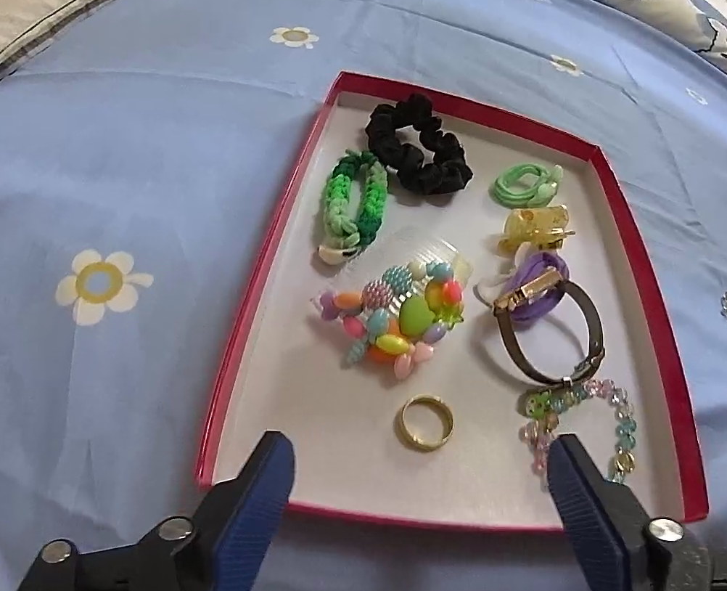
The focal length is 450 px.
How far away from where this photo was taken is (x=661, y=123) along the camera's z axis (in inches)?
16.90

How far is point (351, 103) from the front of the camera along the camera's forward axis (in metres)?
0.31

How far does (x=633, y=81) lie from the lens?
0.48 metres

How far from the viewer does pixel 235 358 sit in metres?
0.16

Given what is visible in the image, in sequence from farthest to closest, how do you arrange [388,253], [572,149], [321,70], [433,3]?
[433,3], [321,70], [572,149], [388,253]

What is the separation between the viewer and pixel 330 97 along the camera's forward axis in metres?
0.27

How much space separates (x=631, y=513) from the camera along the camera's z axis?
2.67 inches

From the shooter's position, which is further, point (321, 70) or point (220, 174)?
point (321, 70)

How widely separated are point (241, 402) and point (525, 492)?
123 mm

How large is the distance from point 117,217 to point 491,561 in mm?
243

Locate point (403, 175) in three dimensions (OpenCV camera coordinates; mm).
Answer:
(22, -70, 254)

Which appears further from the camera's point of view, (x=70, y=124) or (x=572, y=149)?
(x=572, y=149)

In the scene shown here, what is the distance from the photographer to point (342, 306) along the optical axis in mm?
186

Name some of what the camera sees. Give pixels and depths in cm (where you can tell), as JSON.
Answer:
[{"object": "green braided band", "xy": [351, 207]}, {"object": "black scrunchie", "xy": [416, 145]}, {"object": "bed", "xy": [79, 152], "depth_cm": 24.4}, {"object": "red tray", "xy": [652, 283], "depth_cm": 22.3}, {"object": "gold ring", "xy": [425, 422]}, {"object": "watch", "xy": [547, 327], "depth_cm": 22.2}]

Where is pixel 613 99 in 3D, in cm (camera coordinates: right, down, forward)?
(28.1, -23.5, 42.7)

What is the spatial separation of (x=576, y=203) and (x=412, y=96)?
14.1cm

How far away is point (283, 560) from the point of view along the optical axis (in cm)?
13.6

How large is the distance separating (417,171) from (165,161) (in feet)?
0.51
